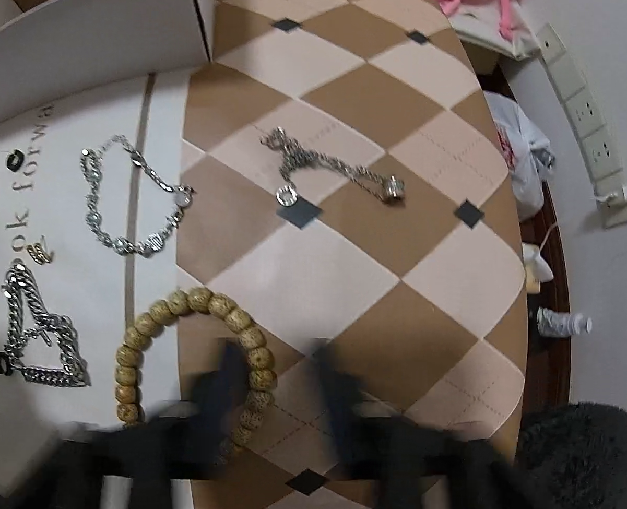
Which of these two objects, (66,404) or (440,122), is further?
(440,122)

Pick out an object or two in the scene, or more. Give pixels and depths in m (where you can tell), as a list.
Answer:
- wooden bead bracelet (192,355)
- silver necklace (307,158)
- open white cardboard box (78,32): 0.095 m
- thin silver bracelet (130,199)
- small black ring (14,159)
- wall power strip (587,119)

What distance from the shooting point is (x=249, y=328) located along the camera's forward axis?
124mm

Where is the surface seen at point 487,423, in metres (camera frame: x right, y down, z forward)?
(0.091, 0.083, 0.129)

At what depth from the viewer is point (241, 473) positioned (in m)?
0.114

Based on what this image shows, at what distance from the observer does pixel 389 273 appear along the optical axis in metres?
0.136

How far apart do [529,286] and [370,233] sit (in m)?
0.589

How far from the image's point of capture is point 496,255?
14.4cm

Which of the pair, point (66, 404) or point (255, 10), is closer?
point (66, 404)

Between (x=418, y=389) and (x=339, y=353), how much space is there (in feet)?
0.136

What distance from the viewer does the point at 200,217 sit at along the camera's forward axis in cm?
13.1

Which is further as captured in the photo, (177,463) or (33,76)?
(33,76)

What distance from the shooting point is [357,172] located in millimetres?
143

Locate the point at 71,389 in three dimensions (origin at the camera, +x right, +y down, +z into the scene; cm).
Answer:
(-11.2, 6.4, 10.9)

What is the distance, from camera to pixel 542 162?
509 mm

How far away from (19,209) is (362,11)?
240mm

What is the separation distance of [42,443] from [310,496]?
142 millimetres

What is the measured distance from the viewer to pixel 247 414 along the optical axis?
4.54 inches
